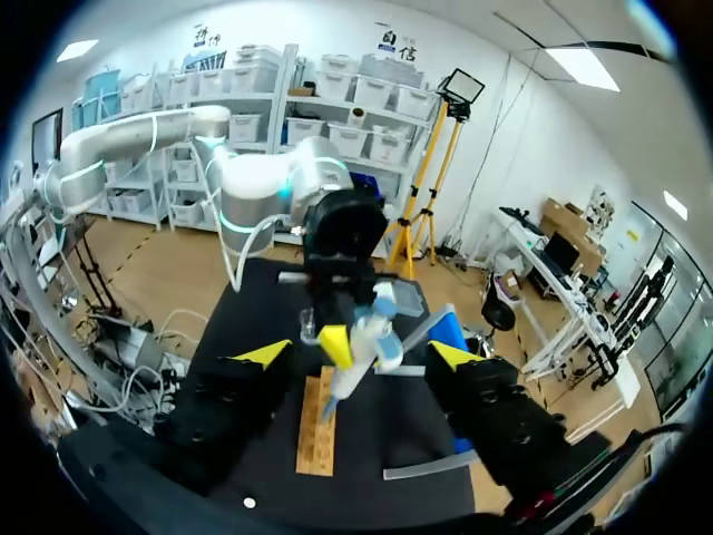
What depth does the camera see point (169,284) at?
The camera is 1.44 m from point (169,284).
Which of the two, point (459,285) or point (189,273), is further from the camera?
Point (459,285) sits farther back.
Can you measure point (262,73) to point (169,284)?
approx 1.84 m
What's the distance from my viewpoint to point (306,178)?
Looks like 0.30 m.
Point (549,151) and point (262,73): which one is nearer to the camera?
Point (262,73) is closer to the camera.
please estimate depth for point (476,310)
Close to 2.09 m.
